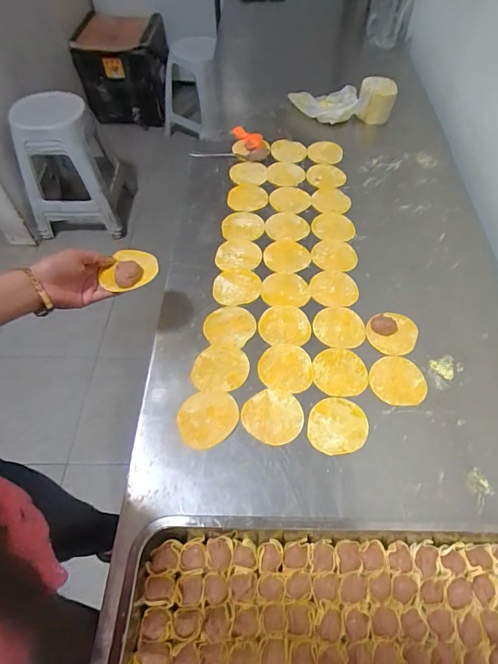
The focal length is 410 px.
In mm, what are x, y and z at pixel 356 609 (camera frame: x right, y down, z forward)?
(113, 288, 425)

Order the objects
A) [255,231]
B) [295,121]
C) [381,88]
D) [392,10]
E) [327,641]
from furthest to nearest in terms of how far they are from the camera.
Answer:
[392,10]
[295,121]
[381,88]
[255,231]
[327,641]

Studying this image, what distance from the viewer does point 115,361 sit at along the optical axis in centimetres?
157.0

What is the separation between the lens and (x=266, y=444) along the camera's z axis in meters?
0.556

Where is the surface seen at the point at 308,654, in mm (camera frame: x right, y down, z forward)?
(60, 318, 407)

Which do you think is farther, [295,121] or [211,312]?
[295,121]

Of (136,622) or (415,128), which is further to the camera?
(415,128)

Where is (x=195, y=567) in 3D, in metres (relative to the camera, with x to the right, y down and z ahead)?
(-0.056, 0.253, 0.454)

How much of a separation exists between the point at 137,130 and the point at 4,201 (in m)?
0.900

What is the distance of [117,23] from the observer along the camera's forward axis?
6.268ft

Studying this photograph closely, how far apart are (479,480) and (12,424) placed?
1.436 metres

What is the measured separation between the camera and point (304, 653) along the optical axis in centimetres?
40.8

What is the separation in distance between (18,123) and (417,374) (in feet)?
5.458

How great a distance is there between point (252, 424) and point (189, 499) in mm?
123

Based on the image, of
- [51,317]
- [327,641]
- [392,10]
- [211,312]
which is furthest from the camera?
[51,317]

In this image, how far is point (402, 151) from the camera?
0.921 m

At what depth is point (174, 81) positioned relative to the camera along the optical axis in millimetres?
2384

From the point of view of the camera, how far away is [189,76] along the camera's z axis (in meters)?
2.259

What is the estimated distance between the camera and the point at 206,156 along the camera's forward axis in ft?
3.137

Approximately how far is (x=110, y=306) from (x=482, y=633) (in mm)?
1501

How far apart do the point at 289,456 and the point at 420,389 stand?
217 mm

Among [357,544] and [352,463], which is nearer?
[357,544]

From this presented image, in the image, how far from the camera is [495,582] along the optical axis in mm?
428
